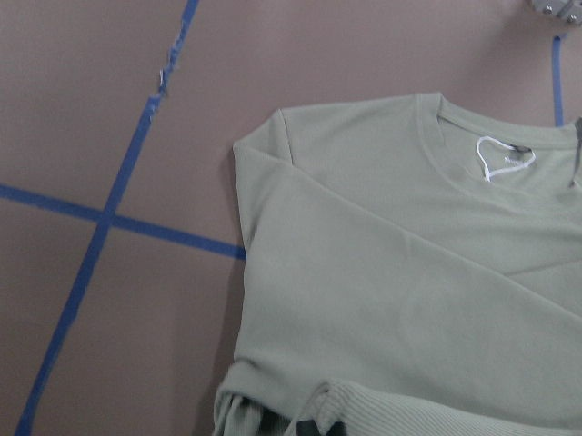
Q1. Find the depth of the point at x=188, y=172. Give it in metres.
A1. Estimated at 0.345 m.

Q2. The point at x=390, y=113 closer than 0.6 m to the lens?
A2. Yes

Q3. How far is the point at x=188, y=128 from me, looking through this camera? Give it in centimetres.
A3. I'd estimate 35.9 cm.

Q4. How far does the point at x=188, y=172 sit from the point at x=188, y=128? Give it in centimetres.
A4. About 4.1 cm apart.

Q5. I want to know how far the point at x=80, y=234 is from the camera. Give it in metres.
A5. Estimated at 0.308 m.

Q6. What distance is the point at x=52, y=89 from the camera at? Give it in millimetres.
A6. 347 mm.

